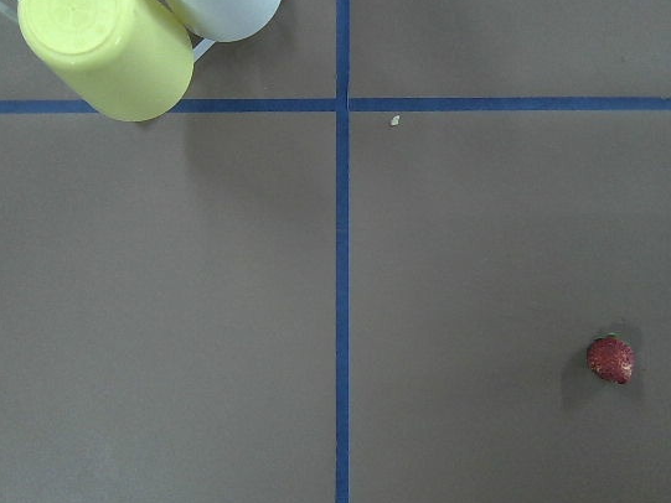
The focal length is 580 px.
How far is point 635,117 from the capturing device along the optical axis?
1.379ft

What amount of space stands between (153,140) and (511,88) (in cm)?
26.7

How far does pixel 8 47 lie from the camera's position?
432 mm

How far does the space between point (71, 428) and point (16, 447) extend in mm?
45

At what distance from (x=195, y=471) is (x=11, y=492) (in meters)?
0.14

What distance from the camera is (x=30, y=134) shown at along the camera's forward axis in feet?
1.42

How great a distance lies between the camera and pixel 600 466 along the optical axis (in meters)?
0.42

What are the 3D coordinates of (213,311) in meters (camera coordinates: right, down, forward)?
(-0.091, 0.045, 0.430)

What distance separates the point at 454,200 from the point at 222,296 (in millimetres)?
186

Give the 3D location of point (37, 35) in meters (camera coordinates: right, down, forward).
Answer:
(-0.141, -0.102, 0.272)

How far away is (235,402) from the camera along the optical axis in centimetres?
43.0

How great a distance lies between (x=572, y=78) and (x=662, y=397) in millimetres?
243

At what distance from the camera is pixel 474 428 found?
0.43 metres

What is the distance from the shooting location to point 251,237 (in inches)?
16.87

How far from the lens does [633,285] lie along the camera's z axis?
0.42 m

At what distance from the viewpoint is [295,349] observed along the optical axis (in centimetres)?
42.9

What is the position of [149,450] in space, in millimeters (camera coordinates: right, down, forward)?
(-140, 150, 432)

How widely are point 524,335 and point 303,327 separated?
0.533 ft
